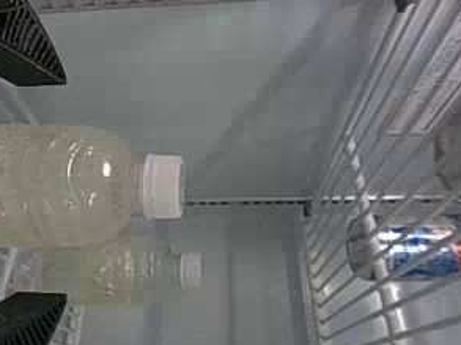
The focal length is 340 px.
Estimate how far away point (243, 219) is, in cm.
47.2
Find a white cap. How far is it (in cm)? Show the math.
Pixel: (162, 185)
Edges: (162, 156), (162, 218)
Apparent span = 218 - 156 = 62 px
True span ≈ 2.9 cm
Distance = focal length * true span / apparent span = 340 * 2.9 / 62 = 15.9 cm
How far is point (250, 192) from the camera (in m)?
0.426
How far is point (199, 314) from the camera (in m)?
0.419
